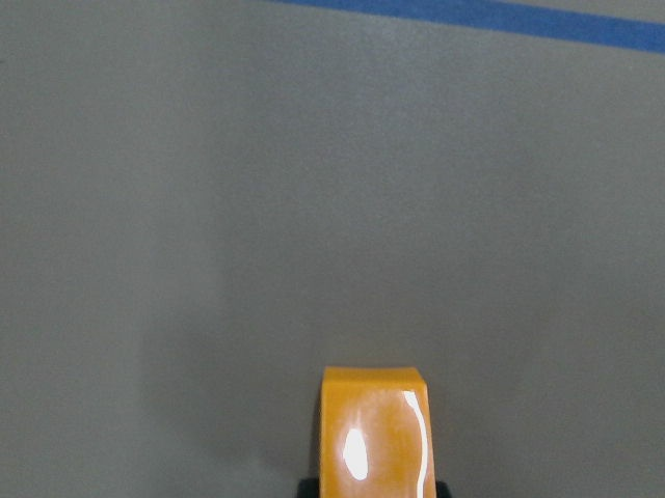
Measured from the camera, pixel (59, 115) is 16 centimeters away.
Pixel (200, 295) lies at roughly 16 centimeters from the camera.
Pixel (537, 315) is at a depth of 16 centimeters.
The distance from pixel (537, 315) to pixel (59, 115) is 18 centimeters.
A string stretched from pixel (306, 461) to pixel (439, 367) would measure 5 centimeters.
Pixel (439, 367) sits 16 centimeters from the camera.
Pixel (306, 461) sits 16 centimeters from the camera.
